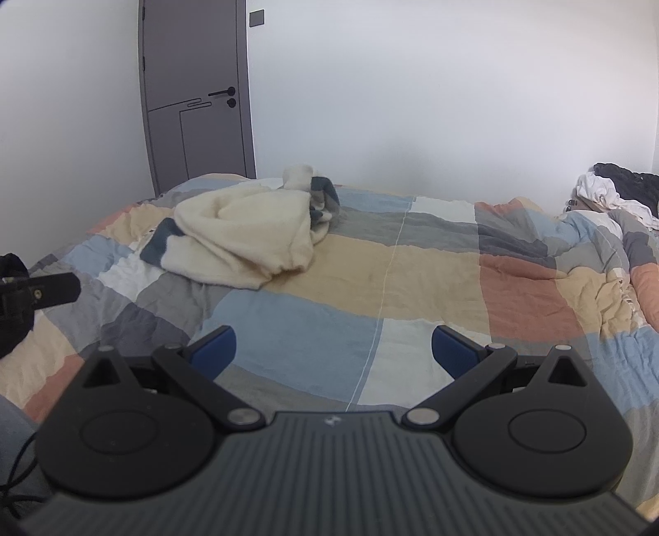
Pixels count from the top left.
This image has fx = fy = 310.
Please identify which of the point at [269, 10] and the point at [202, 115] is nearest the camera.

point at [269, 10]

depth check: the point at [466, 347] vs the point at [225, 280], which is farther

point at [225, 280]

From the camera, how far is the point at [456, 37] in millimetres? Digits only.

1006

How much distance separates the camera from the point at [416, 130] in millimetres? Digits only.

1287

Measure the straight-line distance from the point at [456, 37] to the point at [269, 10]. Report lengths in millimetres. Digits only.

945

